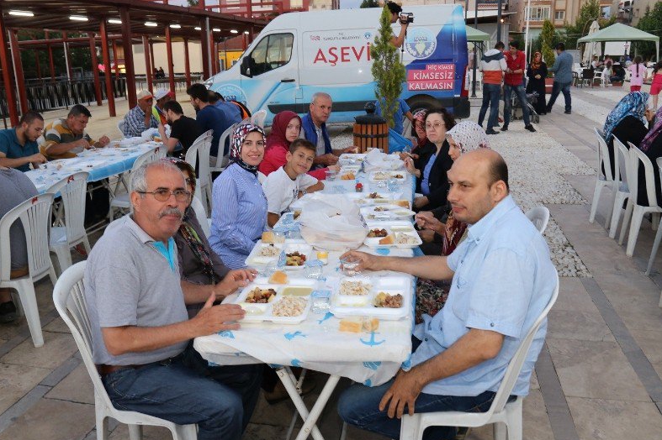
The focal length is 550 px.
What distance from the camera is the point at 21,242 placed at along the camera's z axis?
3499 millimetres

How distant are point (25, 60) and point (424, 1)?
4499 centimetres

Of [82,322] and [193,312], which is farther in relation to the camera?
[193,312]

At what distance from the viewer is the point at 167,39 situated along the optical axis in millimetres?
17965

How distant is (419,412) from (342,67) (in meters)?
9.25

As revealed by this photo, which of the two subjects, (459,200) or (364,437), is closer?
(459,200)

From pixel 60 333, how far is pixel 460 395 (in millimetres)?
2897

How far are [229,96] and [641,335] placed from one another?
30.0ft

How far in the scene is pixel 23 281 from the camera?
3501 mm

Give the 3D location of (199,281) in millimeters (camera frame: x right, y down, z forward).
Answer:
(-679, 320, 2821)

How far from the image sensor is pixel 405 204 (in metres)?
3.77

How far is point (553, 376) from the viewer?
3107 mm

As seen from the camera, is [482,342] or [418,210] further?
[418,210]

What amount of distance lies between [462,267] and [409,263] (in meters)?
0.49

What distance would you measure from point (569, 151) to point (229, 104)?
576 cm

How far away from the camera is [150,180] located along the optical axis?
2.09 m

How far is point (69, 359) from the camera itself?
3.37 m

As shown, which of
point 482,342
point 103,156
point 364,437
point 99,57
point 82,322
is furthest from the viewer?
point 99,57

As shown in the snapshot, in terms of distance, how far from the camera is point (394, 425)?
2.11 meters

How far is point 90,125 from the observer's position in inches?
552

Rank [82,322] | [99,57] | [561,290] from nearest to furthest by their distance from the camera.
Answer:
[82,322], [561,290], [99,57]

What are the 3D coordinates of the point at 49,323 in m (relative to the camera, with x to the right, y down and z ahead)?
(-2.02, 0.75, 3.88)

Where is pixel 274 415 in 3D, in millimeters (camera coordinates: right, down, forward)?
(-291, 1010, 2807)
